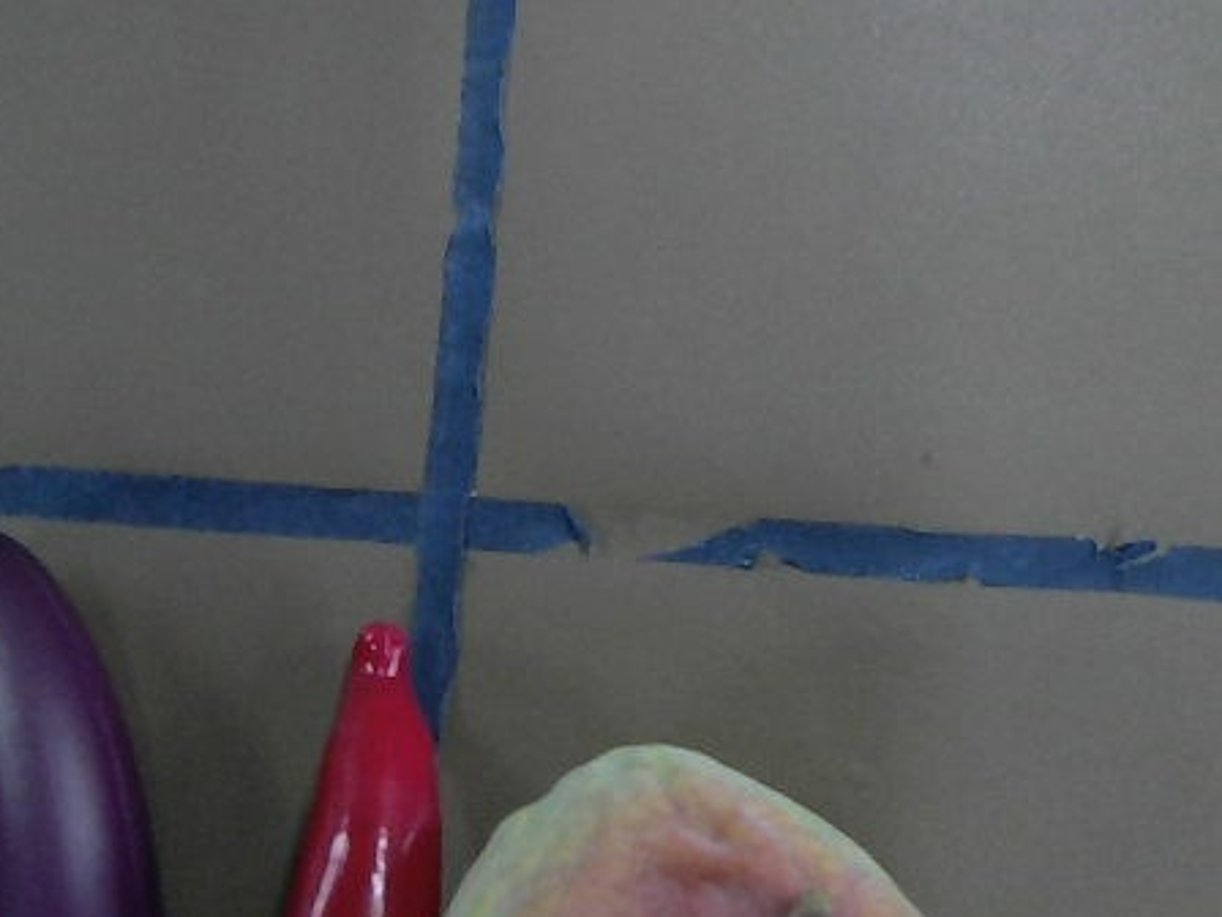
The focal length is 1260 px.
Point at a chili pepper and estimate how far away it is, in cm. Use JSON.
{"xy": [364, 901], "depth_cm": 19.8}
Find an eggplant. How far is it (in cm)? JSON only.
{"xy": [6, 809], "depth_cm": 20.0}
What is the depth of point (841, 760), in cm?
23.3
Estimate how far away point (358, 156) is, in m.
0.257
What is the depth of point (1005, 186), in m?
0.256
